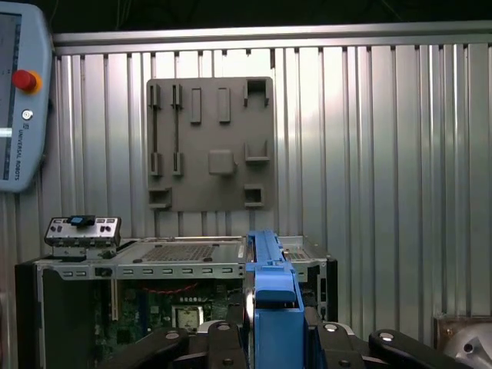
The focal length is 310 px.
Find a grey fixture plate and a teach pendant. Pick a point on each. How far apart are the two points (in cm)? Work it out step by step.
Grey fixture plate: at (209, 141), depth ≈ 49.5 cm
Teach pendant: at (19, 92), depth ≈ 47.0 cm
Gap in the image plane ≈ 30.4 cm
Depth gap = 49.5 - 47.0 = 2.5 cm
Distance = √(gap in the image plane² + depth gap²) = √(30.4² + 2.5²) = 30.5 cm
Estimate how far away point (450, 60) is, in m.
0.497
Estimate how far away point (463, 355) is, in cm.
46.9
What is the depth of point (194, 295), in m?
0.492
